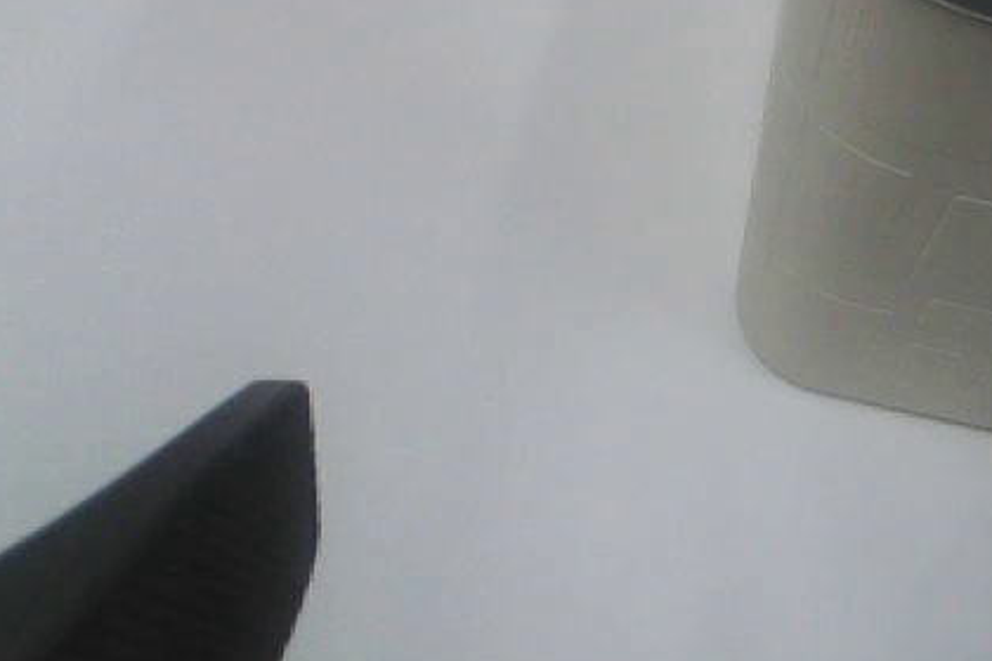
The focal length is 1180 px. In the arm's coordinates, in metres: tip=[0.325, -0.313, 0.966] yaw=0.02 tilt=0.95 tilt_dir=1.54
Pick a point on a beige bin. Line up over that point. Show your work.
Beige bin: pixel (976, 272)
Where the gripper would land: below the picture
Gap right in the picture ≈ 0.099 m
Gap up in the picture ≈ 0.110 m
Picture right, in the arm's axes = (cos(yaw), sin(yaw)) = (cos(0.02), sin(0.02)) = (1.000, 0.020)
Picture up, in the arm's axes = (-sin(yaw), cos(yaw)) = (-0.020, 1.000)
Move = gap right × picture right + gap up × picture up = 0.099 × (1.000, 0.020) + 0.110 × (-0.020, 1.000) = (0.097, 0.112) m
Goal = tip + move = (0.325, -0.313) + (0.097, 0.112) = (0.422, -0.201) m
Distance to move = √(0.097² + 0.112²) = 0.148 m
Lined up already (within 0.02 m)? 0.148 ≥ 0.02, so no
